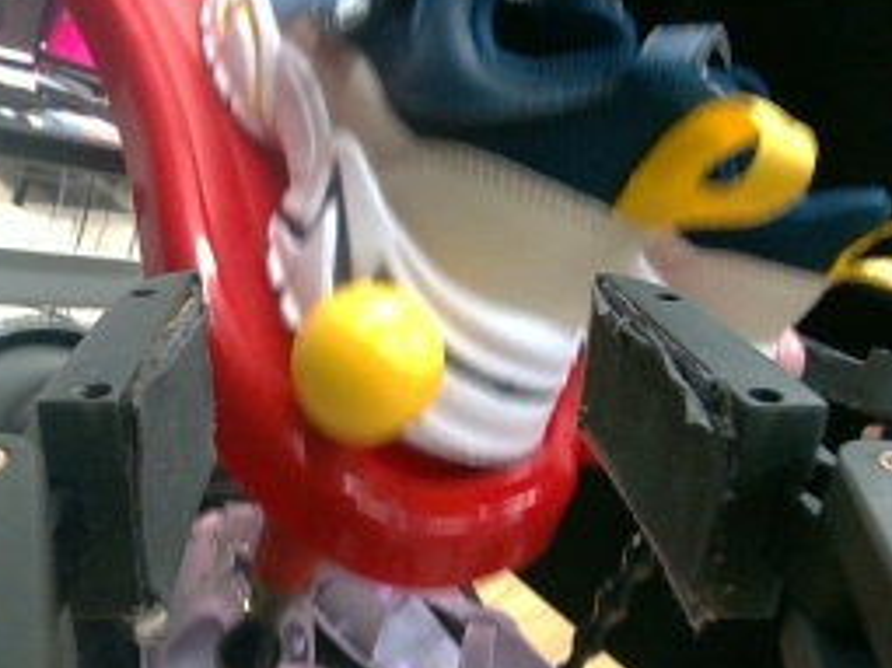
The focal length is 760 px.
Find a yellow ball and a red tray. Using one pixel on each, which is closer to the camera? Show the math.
Yellow ball: at (365, 361), depth ≈ 14.8 cm
Red tray: at (187, 187), depth ≈ 19.3 cm
Compare the depths: 14.8 < 19.3
Closer: yellow ball
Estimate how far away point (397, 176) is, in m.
0.181
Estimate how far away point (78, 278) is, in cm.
188.2
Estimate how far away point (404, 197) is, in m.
0.179
